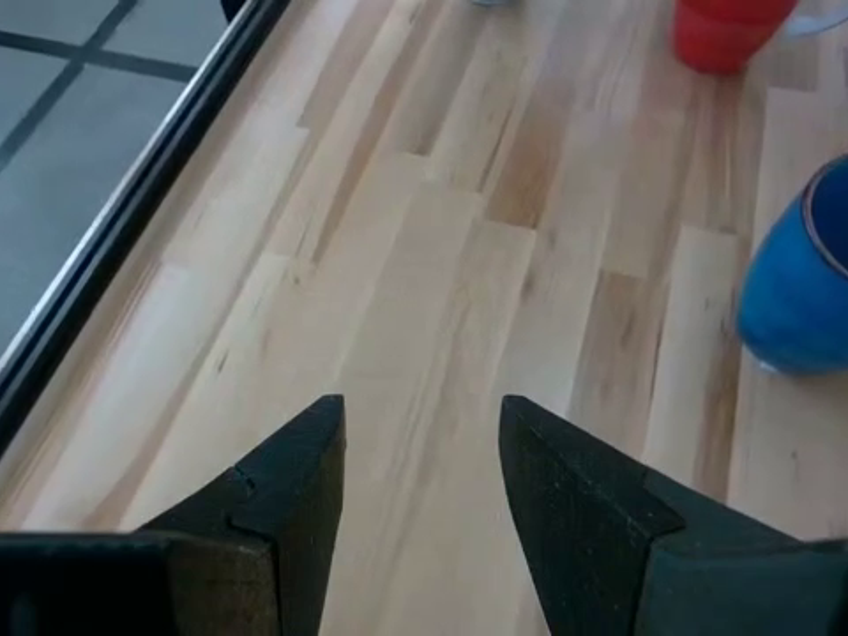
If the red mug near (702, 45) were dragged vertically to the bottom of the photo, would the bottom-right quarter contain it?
yes

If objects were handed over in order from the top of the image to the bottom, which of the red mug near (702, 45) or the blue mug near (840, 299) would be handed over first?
the red mug

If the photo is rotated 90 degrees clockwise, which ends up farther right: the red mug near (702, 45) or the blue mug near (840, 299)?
the red mug

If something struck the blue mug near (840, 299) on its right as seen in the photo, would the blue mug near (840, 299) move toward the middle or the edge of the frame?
the middle

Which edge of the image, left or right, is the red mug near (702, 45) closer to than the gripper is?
right

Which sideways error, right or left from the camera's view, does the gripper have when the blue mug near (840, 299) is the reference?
left

